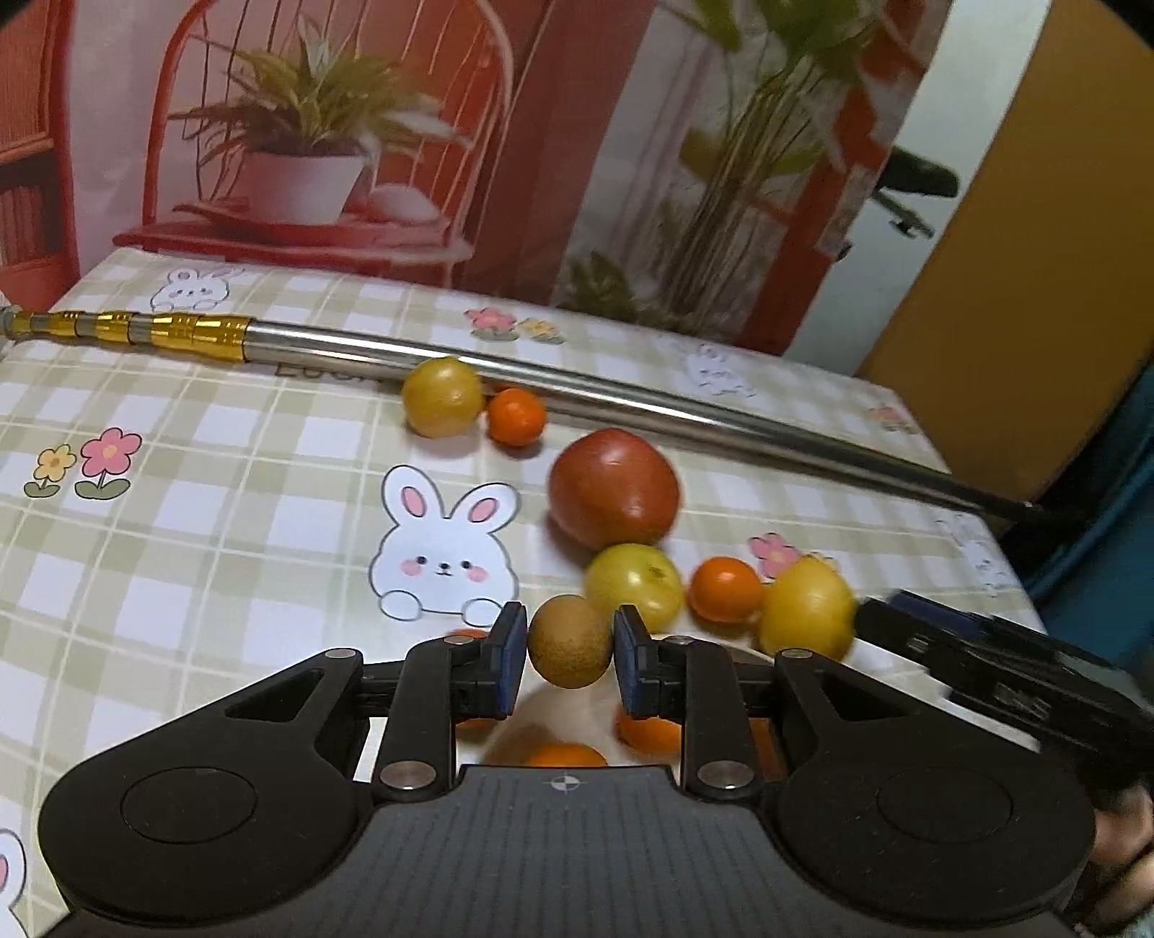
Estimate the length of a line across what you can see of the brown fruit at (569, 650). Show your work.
True size ~ 2.6 cm
Edges: (569, 594), (569, 688)
Size in pixels = 688 - 594 = 94 px
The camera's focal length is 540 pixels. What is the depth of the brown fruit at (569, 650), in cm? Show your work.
Depth = focal length * true size / size in pixels = 540 * 2.6 / 94 = 14.9 cm
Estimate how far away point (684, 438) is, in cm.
37.8
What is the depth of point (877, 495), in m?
0.417
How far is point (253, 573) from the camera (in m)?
0.218
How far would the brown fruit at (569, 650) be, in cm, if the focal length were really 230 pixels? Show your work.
Depth = focal length * true size / size in pixels = 230 * 2.6 / 94 = 6.4 cm
